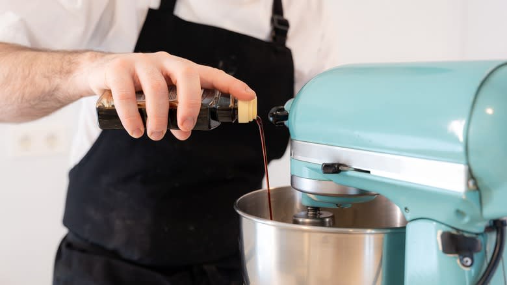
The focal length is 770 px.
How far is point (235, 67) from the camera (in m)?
1.389
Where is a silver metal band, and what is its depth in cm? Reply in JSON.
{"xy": [387, 164], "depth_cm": 86.8}
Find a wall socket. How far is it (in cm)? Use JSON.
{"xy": [38, 140], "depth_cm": 205.1}
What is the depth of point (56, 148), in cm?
207.8
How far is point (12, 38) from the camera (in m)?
1.204
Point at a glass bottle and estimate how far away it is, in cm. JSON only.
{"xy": [205, 118], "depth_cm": 96.5}
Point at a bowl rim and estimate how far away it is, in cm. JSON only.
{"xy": [309, 228], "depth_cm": 90.3}
